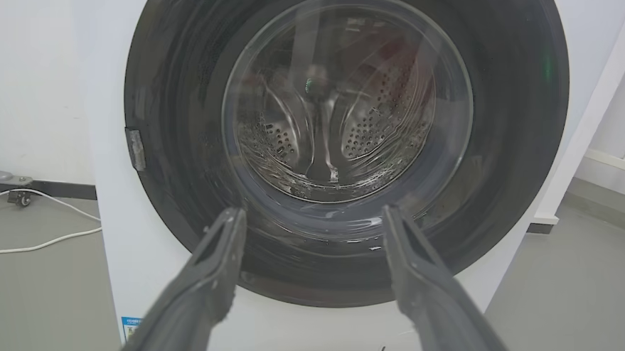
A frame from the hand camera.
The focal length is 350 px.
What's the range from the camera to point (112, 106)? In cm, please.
About 39.4 centimeters from the camera.

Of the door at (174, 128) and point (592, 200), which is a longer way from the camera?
point (592, 200)

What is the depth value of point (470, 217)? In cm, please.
44.8 centimeters from the camera.

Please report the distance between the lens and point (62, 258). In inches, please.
33.3 inches.

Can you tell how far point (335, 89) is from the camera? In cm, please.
Approximately 44.7 centimeters.

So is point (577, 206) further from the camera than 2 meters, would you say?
No.

